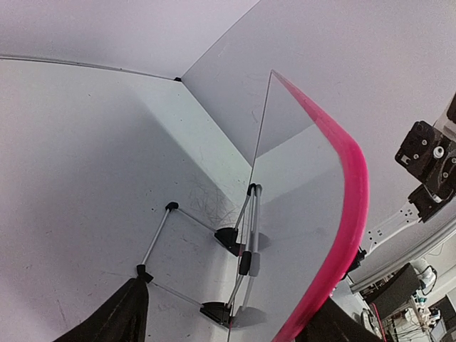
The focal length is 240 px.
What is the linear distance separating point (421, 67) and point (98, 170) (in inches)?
36.60

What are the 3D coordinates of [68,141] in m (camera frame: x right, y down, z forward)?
(-0.227, -0.037, 0.310)

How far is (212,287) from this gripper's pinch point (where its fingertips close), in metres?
0.286

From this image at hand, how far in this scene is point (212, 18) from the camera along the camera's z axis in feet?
2.188

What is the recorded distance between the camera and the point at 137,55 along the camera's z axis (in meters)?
0.600

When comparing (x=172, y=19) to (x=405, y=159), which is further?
(x=172, y=19)

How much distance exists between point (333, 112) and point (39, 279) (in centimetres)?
81.3

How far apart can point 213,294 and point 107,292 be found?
0.169 metres

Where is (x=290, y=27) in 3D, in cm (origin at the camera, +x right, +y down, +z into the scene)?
(23.2, -47.1, 70.8)

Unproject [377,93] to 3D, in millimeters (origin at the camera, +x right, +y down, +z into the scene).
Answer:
(500, -234, 644)

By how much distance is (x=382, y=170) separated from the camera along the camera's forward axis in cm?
67.9

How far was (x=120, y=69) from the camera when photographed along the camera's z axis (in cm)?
59.6

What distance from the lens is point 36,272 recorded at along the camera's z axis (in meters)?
0.176

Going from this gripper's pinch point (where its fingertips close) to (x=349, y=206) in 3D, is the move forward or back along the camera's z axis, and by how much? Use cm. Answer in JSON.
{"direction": "back", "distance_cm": 3.4}

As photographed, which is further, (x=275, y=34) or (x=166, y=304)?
(x=275, y=34)

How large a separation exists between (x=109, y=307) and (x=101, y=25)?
0.557 metres

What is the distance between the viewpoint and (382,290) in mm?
970

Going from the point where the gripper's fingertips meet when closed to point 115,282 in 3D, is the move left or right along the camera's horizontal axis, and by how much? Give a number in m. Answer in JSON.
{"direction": "left", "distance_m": 0.123}

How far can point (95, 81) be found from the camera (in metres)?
0.451

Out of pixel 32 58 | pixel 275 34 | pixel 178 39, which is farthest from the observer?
pixel 275 34

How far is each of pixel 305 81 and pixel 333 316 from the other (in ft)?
2.554

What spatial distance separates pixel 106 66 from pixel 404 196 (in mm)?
997

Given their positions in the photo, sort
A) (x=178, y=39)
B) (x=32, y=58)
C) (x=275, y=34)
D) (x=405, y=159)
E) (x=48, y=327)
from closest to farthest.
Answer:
(x=48, y=327), (x=405, y=159), (x=32, y=58), (x=178, y=39), (x=275, y=34)

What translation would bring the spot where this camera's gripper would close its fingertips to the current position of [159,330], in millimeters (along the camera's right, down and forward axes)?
(-74, 141, 141)

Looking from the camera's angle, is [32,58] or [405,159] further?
[32,58]

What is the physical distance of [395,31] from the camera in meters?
0.573

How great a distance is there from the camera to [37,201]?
8.76 inches
